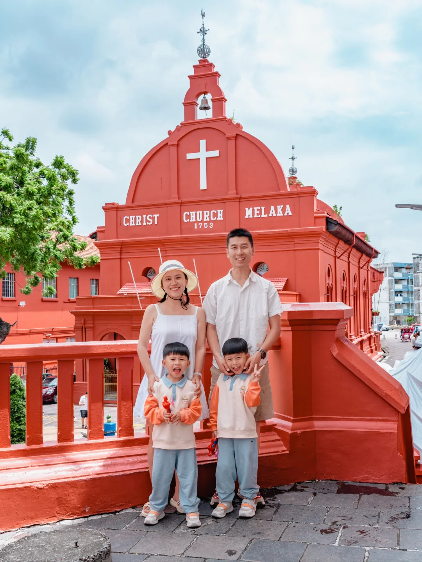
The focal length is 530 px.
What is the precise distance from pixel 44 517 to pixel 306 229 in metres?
17.1

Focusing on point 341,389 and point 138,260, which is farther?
point 138,260

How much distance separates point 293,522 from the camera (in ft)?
11.0

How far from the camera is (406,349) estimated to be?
4378 centimetres

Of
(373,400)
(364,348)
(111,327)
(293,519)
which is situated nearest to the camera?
(293,519)

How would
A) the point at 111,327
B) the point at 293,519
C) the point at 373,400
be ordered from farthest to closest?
the point at 111,327 > the point at 373,400 > the point at 293,519

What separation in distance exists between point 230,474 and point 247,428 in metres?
0.34

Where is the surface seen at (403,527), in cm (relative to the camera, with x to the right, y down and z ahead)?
(117, 151, 321)

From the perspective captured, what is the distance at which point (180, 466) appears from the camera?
3500 mm

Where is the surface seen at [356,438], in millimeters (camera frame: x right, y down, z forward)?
(1137, 1230, 4105)

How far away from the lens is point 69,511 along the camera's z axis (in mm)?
3555

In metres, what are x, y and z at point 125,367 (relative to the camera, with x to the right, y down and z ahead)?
(-0.65, 0.65, 3.97)

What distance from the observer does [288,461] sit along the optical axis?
13.5 feet

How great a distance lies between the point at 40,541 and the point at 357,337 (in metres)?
25.0

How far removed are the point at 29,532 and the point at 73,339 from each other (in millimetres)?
28782

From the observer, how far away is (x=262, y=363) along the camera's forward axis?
367 centimetres

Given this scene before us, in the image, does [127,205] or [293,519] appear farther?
[127,205]

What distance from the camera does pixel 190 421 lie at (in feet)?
11.3

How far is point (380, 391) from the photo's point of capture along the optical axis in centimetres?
412

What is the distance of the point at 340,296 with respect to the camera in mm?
23797

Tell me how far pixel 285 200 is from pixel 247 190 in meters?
1.61

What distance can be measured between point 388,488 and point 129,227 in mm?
19496

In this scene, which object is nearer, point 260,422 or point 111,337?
point 260,422
